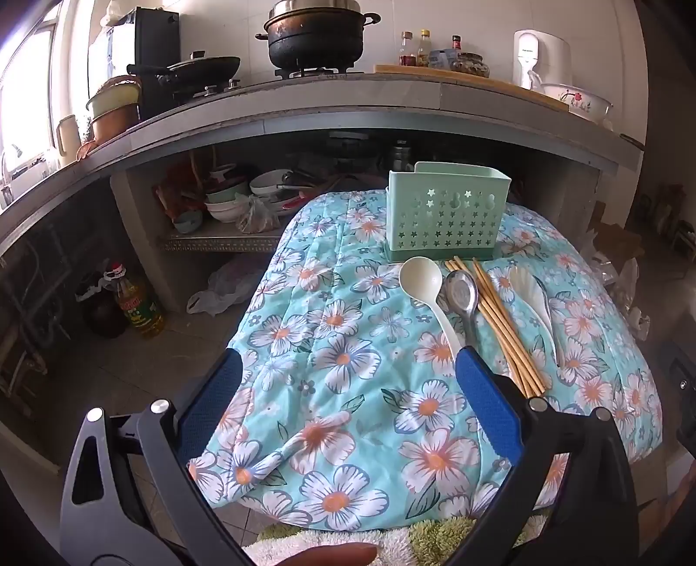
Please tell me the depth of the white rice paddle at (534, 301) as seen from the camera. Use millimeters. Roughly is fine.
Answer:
311
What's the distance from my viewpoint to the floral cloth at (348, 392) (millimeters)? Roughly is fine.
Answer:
239
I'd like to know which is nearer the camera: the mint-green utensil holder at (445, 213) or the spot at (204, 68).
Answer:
mint-green utensil holder
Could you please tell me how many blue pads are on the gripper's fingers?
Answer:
Two blue pads.
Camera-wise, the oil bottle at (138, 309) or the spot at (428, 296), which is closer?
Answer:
spot at (428, 296)
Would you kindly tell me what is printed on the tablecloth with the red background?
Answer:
The background is actually light blue, with flowers printed on it.
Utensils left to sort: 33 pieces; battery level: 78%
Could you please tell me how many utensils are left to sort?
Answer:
33 pieces.
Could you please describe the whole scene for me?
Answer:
This is a kitchen where a table with a floral cloth stands in front of a curved-looking counter. A basket with star-shaped holes sits on the table near some spoons and wooden chopsticks, while pots and bottles rest on the counter behind. Two gripper fingers reach in from the bottom of the view.
